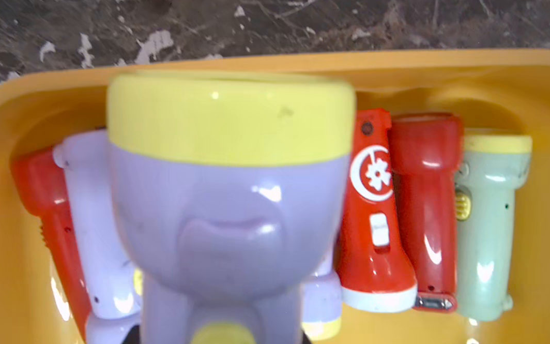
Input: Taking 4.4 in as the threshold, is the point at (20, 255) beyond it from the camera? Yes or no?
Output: Yes.
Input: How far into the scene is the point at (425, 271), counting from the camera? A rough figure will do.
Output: About 10 in.
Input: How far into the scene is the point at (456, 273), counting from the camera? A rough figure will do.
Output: About 10 in.
